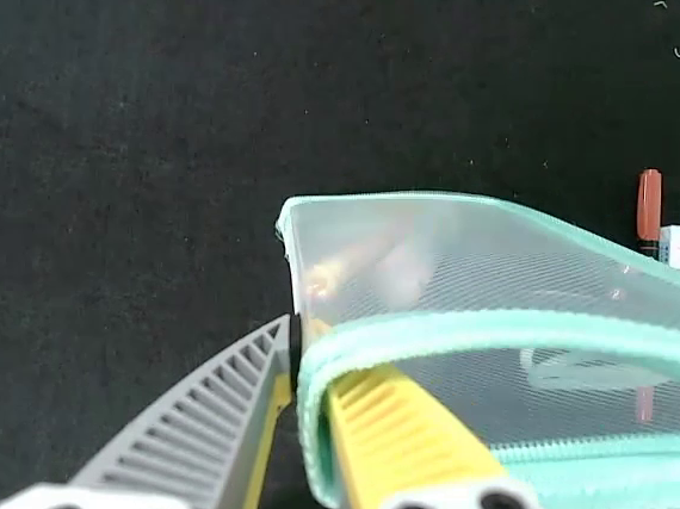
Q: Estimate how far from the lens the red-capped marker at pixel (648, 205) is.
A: I'd say 31.6 cm.
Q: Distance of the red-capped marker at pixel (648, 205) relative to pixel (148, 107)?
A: About 28.4 cm, straight-line.
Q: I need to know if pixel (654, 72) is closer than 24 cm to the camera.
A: no
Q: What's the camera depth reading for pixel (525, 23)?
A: Its depth is about 31.2 cm.
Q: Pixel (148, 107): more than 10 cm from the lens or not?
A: yes
